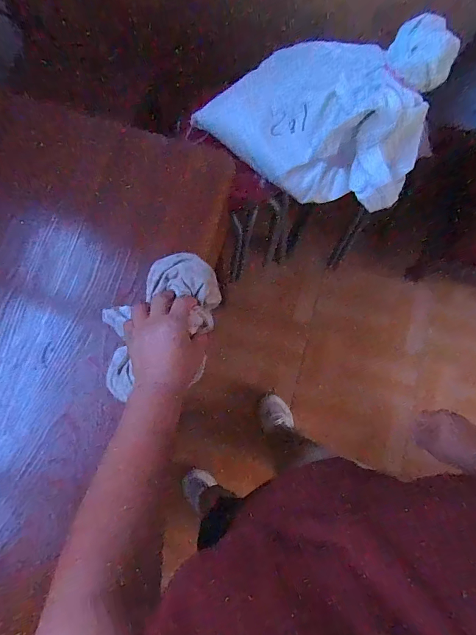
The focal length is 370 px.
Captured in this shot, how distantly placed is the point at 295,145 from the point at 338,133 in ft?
0.41

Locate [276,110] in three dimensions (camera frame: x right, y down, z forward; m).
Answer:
(0.075, -0.406, 0.726)

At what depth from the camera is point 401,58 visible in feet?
1.92

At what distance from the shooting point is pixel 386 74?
1.996 feet

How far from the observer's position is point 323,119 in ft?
2.23

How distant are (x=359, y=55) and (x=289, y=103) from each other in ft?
0.46

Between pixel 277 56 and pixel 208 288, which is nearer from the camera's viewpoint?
pixel 208 288

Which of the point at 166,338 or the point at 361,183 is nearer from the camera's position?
the point at 166,338

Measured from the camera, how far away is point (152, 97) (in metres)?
0.75

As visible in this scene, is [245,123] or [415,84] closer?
[415,84]

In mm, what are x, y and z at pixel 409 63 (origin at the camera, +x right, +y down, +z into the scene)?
(270, -400, 581)

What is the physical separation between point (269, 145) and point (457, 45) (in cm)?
33.4

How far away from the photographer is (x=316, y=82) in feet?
2.21

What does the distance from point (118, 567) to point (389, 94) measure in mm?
684

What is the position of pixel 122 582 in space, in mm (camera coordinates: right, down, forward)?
(-79, 181, 251)

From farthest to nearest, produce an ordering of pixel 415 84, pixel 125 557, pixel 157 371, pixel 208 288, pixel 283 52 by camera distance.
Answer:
pixel 283 52 → pixel 415 84 → pixel 208 288 → pixel 157 371 → pixel 125 557

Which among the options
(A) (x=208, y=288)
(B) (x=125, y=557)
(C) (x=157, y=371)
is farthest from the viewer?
(A) (x=208, y=288)

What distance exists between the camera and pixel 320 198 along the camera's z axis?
2.478 feet

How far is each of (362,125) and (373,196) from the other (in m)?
0.12

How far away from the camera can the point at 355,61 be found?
2.041 ft

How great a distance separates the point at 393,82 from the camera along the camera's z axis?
0.60m

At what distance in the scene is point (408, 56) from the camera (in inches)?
22.80
